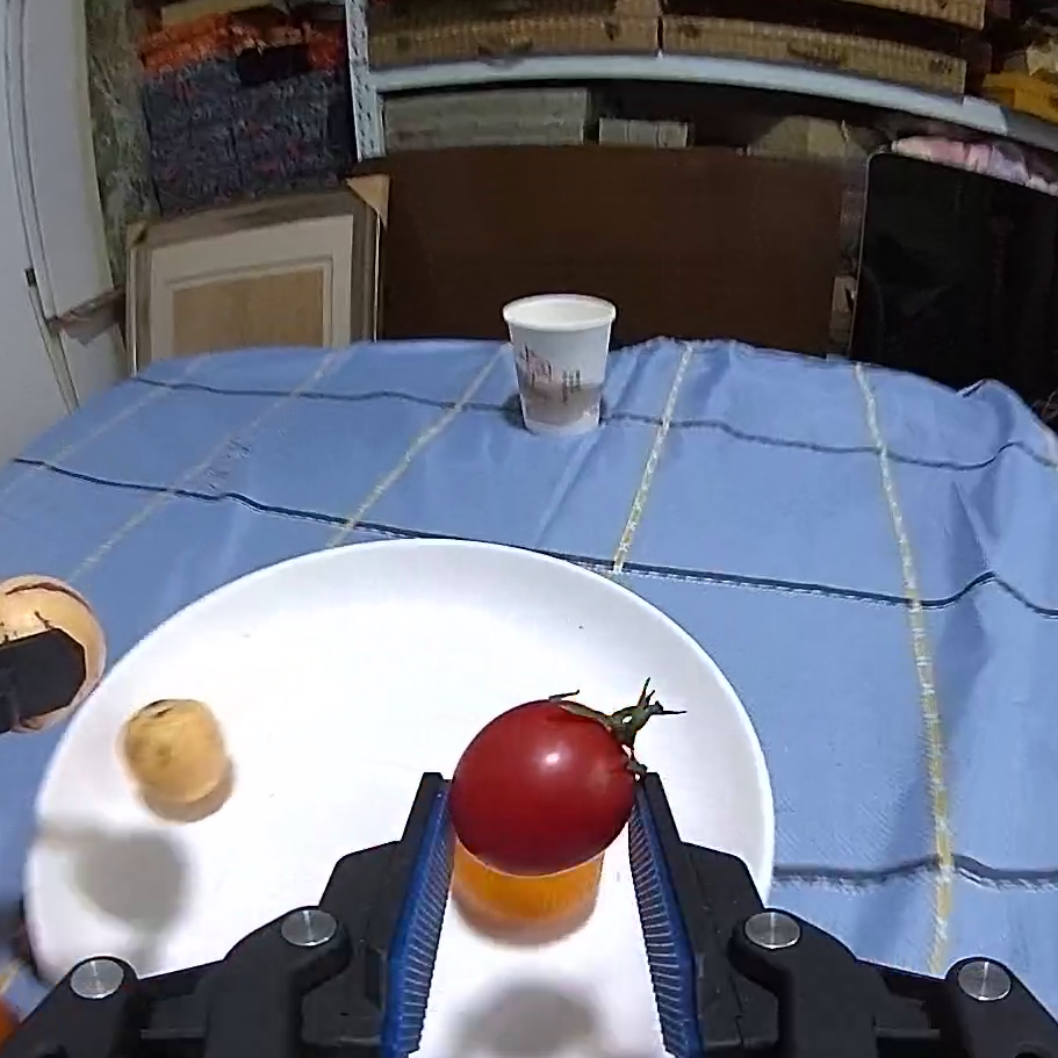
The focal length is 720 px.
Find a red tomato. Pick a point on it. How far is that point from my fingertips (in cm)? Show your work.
Where the fingertips would meet: pixel (549, 811), depth ≈ 12.9 cm
Red tomato: pixel (541, 789), depth ≈ 10.7 cm
Ahead = object depth - fingertip depth = 10.7 - 12.9 = -2.2 cm
Right of the fingertips ≈ -0.1 cm
Down from the fingertips ≈ -1.0 cm
Total distance = √(ahead² + right² + down²) = √((-2.2)² + (-0.1)² + (-1.0)²) = 2.4 cm
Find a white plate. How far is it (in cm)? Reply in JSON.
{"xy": [348, 674], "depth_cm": 29.2}
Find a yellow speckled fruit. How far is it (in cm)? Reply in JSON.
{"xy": [174, 753], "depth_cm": 22.1}
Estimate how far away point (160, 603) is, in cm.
34.8
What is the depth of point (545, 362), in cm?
43.8
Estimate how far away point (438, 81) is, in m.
1.029
